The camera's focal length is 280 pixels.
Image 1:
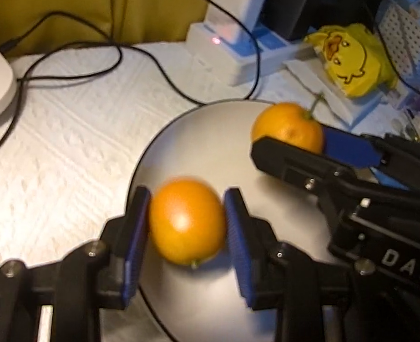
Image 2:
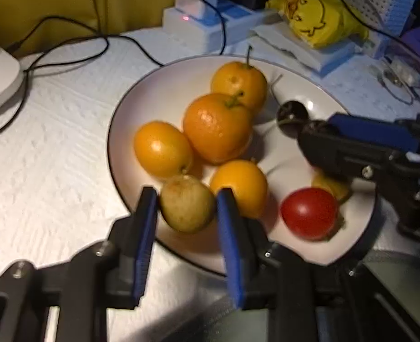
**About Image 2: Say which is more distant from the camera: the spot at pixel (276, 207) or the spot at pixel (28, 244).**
The spot at pixel (276, 207).

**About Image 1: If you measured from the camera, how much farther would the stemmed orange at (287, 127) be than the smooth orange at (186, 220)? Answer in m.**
About 0.042 m.

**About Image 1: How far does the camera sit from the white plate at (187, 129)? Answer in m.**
About 0.164 m.

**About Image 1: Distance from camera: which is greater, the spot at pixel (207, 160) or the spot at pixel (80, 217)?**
The spot at pixel (207, 160).

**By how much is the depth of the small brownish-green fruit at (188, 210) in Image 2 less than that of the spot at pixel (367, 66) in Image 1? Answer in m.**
0.121 m.

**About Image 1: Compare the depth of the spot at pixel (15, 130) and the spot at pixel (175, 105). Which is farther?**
The spot at pixel (175, 105).

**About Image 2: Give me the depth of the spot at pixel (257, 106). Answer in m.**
About 0.190 m.

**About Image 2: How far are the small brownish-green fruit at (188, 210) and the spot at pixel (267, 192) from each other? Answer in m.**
About 0.051 m.

